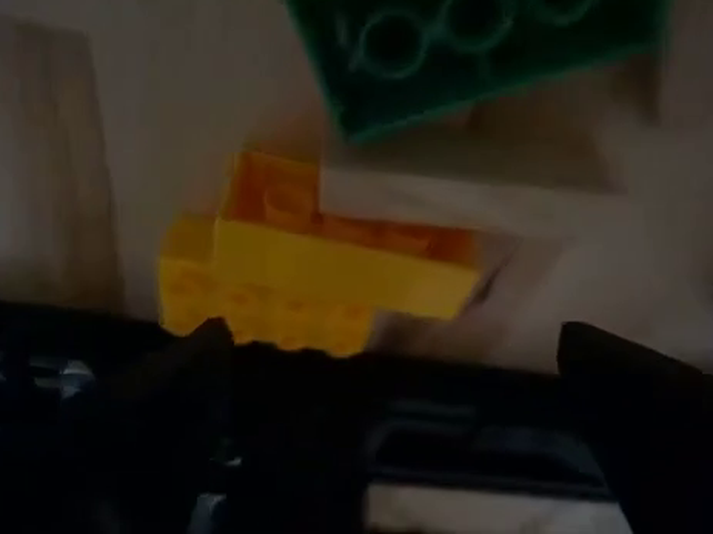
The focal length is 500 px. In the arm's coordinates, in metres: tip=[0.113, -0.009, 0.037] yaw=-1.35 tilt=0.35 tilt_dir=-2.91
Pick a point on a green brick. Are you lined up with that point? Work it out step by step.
Green brick: pixel (481, 40)
Where the gripper would land: (401, 286)
Error right in the image ~ 0.013 m
Error up in the image ~ 0.057 m
Image right, in the arm's axes = (cos(yaw), sin(yaw)) = (cos(-1.35), sin(-1.35)) = (0.219, -0.976)
Image up, in the arm's axes = (-sin(yaw), cos(yaw)) = (0.976, 0.219)
Move = error right * image right + error up * image up = 0.013 * (0.219, -0.976) + 0.057 * (0.976, 0.219) = (0.058, 0.000) m
Goal = tip + move = (0.113, -0.009) + (0.058, 0.000) = (0.171, -0.009) m
Distance to move = sqrt(0.058**2 + 0.000**2) = 0.058 m
Lined up (within 0.02 m)? 0.058 >= 0.02, so no
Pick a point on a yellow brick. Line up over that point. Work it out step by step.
Yellow brick: pixel (328, 277)
Where the gripper would land: (401, 286)
Error right in the image ~ -0.018 m
Error up in the image ~ 0.003 m
Image right, in the arm's axes = (cos(yaw), sin(yaw)) = (cos(-1.35), sin(-1.35)) = (0.219, -0.976)
Image up, in the arm's axes = (-sin(yaw), cos(yaw)) = (0.976, 0.219)
Move = error right * image right + error up * image up = -0.018 * (0.219, -0.976) + 0.003 * (0.976, 0.219) = (-0.001, 0.018) m
Goal = tip + move = (0.113, -0.009) + (-0.001, 0.018) = (0.112, 0.009) m
Distance to move = sqrt((-0.001)**2 + 0.018**2) = 0.018 m
Lined up before moving (within 0.02 m)? 0.018 < 0.02, so yes
